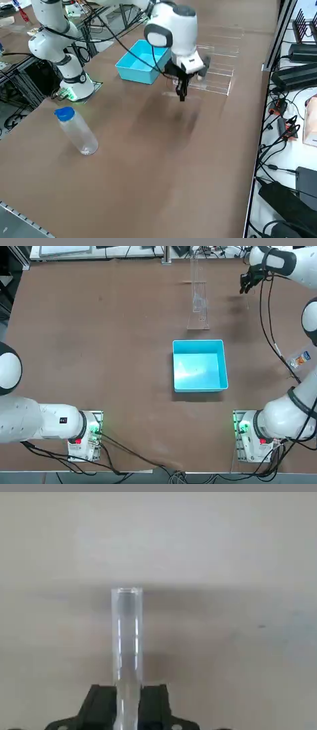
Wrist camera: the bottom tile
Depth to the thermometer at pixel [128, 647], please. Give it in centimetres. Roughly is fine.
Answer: About 29 centimetres from the camera.
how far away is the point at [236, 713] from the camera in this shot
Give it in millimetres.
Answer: Depth: 306 millimetres.
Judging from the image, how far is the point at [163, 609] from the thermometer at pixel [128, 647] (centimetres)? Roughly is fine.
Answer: 6 centimetres or so.
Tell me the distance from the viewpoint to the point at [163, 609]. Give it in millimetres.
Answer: Approximately 286 millimetres.
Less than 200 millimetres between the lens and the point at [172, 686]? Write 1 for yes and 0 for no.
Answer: 0
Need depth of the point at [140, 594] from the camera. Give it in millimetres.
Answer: Roughly 283 millimetres from the viewpoint.
